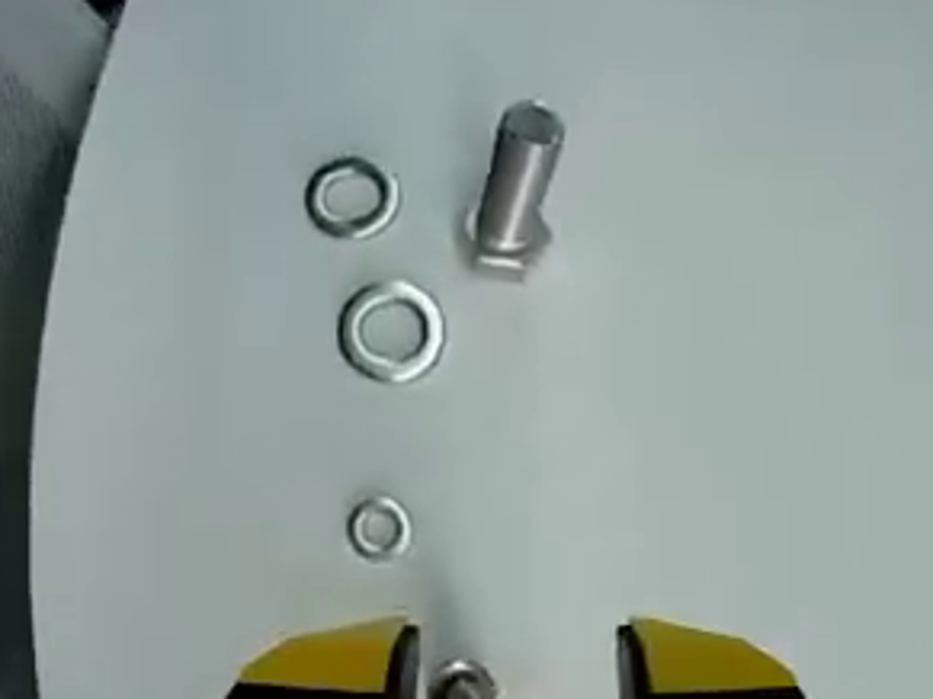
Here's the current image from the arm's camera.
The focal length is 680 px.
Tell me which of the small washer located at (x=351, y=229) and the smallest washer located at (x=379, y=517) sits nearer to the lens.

smallest washer

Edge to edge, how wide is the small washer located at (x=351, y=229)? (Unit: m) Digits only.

0.035

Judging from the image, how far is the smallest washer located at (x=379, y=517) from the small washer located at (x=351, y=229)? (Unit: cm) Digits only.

10.3

